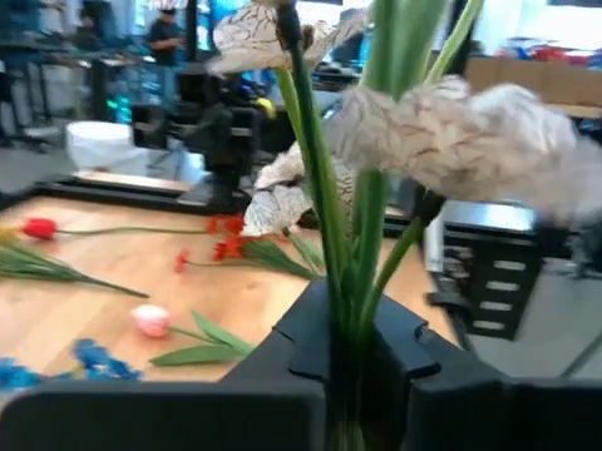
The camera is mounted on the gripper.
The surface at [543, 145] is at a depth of 77 millimeters.
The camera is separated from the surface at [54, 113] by 4301 millimeters.
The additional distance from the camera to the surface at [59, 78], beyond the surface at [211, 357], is 3758 millimeters.
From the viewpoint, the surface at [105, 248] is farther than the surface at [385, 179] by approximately 538 millimeters.
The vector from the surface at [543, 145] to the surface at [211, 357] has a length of 393 millimeters.
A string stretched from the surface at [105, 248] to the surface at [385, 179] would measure 628 millimeters.
